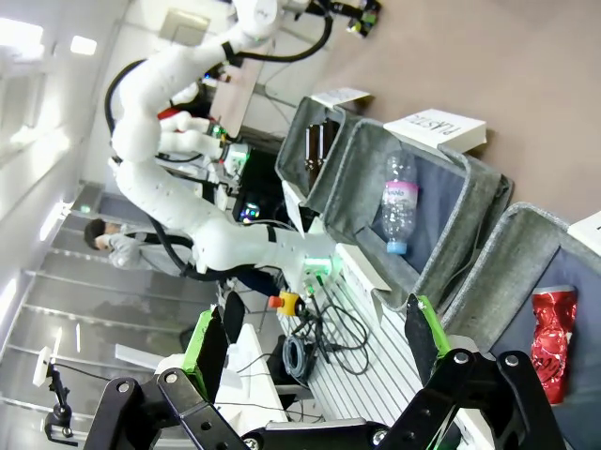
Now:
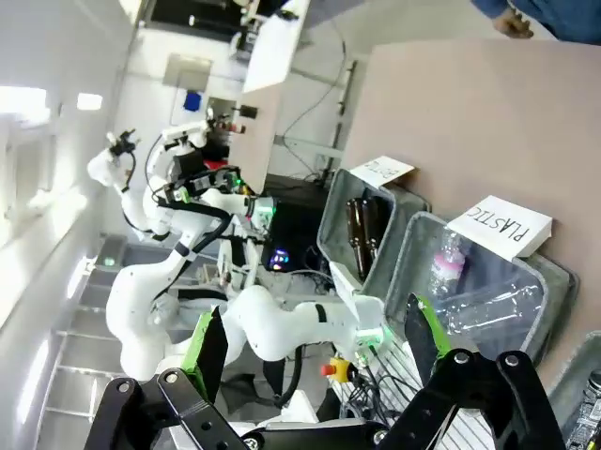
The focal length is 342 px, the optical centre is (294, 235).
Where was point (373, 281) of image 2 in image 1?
[318, 192]
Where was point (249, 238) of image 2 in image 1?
[220, 184]
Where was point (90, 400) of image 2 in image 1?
[55, 341]
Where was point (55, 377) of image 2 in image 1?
[20, 315]
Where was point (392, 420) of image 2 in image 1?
[332, 352]
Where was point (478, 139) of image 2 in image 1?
[431, 70]
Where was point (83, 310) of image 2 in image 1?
[54, 253]
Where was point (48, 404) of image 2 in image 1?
[10, 341]
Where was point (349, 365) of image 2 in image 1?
[297, 298]
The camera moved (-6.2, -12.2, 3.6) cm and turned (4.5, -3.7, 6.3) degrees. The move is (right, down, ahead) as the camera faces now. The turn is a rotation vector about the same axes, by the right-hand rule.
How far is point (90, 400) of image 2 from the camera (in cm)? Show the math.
Match in image 1: (55, 341)
Lens distortion: too large to triangulate
Depth by eye ≈ 260.6 cm
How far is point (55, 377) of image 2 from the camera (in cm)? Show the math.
Match in image 1: (20, 315)
Lens distortion: too large to triangulate
Depth by eye ≈ 264.5 cm
